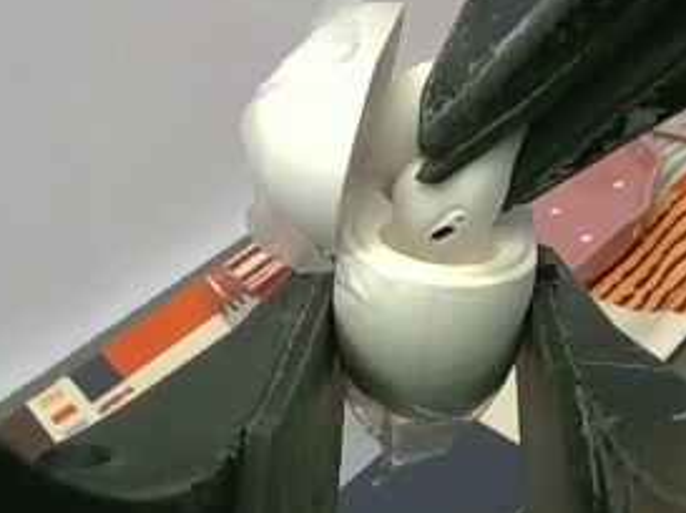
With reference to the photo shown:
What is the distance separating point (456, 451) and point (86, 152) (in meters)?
0.358

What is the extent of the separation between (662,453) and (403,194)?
0.158 ft

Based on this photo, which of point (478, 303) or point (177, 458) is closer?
point (177, 458)

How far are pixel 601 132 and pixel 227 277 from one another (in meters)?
0.560

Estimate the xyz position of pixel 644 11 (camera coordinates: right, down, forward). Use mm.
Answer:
(29, -23, 90)

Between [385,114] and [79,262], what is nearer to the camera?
[385,114]

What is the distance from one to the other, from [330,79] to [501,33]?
0.022m

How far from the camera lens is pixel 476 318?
111 millimetres

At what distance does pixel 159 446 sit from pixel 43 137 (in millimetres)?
621

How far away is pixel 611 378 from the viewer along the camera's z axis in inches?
3.69

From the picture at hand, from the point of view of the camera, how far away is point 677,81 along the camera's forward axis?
0.323 feet

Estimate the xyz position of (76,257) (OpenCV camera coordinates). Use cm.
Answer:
(-18.2, -0.1, 69.9)

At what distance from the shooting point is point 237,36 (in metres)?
0.716

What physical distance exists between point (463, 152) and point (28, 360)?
638 millimetres

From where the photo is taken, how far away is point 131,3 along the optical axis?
2.204 ft

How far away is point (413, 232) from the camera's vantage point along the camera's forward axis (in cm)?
11.3

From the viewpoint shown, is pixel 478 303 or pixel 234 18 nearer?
pixel 478 303

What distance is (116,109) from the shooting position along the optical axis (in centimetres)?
68.6

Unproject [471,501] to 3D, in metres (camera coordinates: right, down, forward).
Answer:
(0.055, 0.103, 0.427)

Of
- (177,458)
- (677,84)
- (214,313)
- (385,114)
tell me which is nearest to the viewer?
(177,458)

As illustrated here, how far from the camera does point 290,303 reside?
4.78 inches

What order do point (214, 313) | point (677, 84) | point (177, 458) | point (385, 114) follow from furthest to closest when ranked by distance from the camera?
point (214, 313) > point (385, 114) > point (677, 84) > point (177, 458)

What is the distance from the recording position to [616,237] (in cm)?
50.6
